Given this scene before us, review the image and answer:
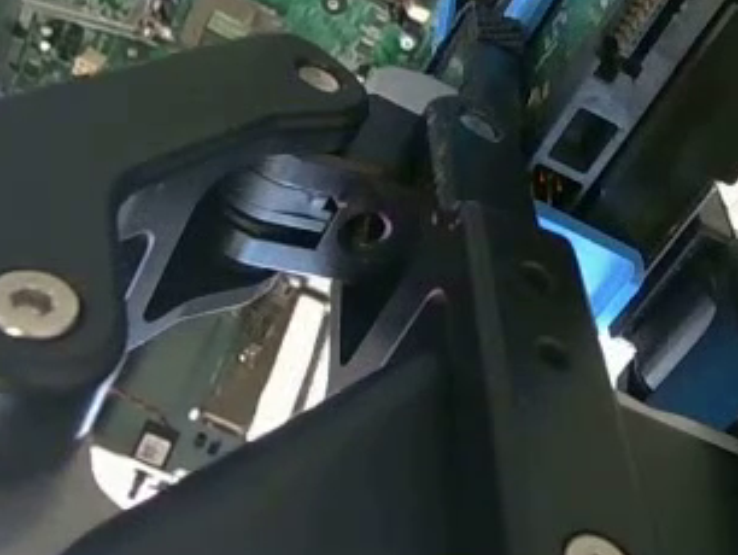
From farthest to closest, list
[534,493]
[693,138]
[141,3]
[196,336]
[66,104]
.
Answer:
[196,336] → [141,3] → [693,138] → [66,104] → [534,493]

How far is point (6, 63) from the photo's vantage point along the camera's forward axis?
0.502m

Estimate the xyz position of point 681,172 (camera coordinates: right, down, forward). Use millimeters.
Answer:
(44, -14, 130)

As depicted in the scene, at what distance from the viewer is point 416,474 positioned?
0.078 m

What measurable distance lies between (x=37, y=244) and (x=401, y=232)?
0.147 ft

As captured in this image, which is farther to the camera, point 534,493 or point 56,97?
point 56,97

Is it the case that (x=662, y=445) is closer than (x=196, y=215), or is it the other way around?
(x=662, y=445)

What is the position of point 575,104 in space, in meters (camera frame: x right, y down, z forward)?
(0.028, -0.024, 0.128)

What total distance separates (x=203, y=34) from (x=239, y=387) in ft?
0.560

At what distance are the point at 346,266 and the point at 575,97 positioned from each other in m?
0.041

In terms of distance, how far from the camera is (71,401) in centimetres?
7.1

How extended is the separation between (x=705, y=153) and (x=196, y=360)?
15.03 inches

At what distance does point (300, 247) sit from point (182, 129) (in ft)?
0.079

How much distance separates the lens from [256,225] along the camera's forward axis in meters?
0.111

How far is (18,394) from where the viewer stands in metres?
0.069

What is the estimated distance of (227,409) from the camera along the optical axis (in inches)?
18.45

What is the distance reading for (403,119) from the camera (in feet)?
0.403

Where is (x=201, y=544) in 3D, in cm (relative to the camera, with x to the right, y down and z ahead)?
(-1.1, 1.7, 6.7)

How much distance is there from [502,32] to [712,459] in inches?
3.32

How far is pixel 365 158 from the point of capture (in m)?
0.119

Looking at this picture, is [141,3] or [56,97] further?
[141,3]

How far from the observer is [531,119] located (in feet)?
0.462

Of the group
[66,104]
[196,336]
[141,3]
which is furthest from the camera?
[196,336]
